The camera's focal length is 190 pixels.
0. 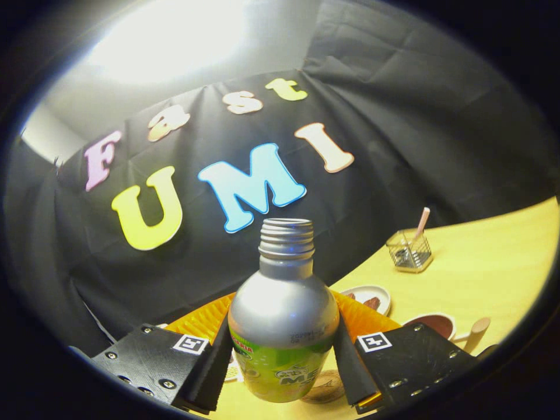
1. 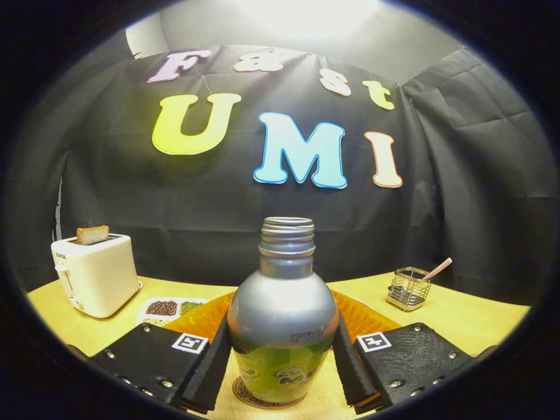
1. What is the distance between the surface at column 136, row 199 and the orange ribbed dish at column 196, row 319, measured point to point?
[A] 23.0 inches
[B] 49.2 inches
[A]
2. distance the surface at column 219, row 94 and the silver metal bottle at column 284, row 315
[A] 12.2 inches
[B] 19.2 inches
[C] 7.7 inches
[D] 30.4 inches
[D]
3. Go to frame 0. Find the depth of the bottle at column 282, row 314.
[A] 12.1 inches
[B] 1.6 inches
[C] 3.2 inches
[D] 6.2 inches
[C]
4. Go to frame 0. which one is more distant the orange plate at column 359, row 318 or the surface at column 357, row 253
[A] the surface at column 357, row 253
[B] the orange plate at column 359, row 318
[A]
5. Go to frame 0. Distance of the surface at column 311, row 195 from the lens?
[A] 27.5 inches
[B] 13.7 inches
[A]
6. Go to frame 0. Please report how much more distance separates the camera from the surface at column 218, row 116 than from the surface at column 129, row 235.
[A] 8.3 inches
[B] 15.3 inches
[A]
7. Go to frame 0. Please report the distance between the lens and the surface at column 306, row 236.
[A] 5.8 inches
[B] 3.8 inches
[B]
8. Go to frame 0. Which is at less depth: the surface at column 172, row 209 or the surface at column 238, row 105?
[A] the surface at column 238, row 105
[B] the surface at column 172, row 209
[B]
